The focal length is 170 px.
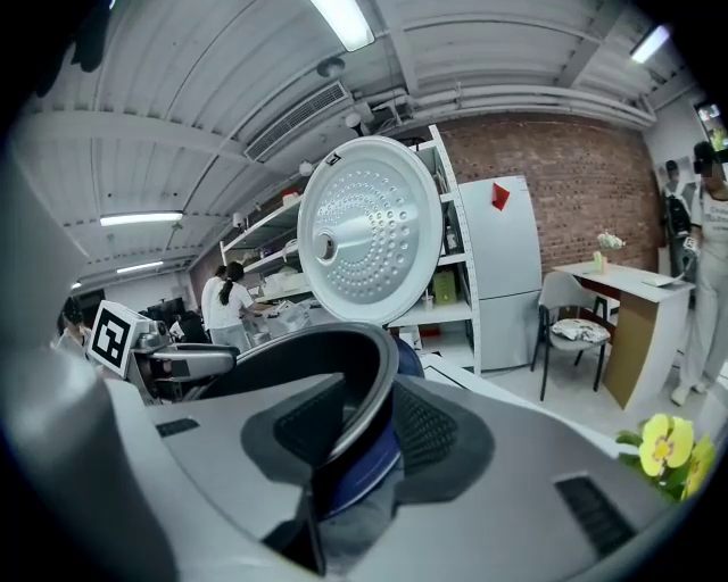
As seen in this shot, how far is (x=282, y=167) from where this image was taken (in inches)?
67.81

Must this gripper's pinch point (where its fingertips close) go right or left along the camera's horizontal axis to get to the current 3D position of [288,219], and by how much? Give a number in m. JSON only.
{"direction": "left", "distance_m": 0.924}

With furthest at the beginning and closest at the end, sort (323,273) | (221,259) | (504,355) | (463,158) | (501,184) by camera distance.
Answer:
1. (221,259)
2. (463,158)
3. (504,355)
4. (501,184)
5. (323,273)

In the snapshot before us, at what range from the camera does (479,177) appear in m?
1.378

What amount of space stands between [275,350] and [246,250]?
2.947 metres

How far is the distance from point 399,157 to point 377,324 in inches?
8.21

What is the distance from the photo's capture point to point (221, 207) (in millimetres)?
2467

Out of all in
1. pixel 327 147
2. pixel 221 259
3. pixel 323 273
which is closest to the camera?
pixel 323 273

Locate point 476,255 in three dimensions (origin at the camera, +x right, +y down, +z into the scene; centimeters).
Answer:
(75.3, -26.1, 107.5)

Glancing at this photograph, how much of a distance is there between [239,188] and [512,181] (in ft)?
11.495

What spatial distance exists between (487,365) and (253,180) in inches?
149.27

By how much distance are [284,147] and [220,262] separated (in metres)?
3.234

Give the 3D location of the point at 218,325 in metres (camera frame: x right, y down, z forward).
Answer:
(-1.403, 0.313, 1.308)

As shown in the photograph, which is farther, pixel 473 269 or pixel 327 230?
pixel 473 269

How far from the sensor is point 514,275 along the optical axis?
3.280 feet

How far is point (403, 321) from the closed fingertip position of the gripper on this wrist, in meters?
1.266

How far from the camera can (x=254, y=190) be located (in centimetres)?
240.4

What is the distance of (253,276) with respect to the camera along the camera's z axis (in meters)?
2.691

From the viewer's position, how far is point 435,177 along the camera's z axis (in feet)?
4.898

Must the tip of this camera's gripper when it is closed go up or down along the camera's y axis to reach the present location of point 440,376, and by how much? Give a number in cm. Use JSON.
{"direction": "down", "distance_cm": 15.6}

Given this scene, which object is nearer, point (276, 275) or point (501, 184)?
point (501, 184)

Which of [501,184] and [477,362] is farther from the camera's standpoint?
[477,362]

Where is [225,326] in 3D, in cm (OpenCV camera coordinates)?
(-133.2, 32.2, 132.8)

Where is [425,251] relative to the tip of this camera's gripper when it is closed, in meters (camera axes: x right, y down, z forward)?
(0.069, -0.097, 0.071)

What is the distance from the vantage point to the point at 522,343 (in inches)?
42.01

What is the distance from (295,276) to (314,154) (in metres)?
1.479

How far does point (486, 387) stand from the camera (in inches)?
12.05
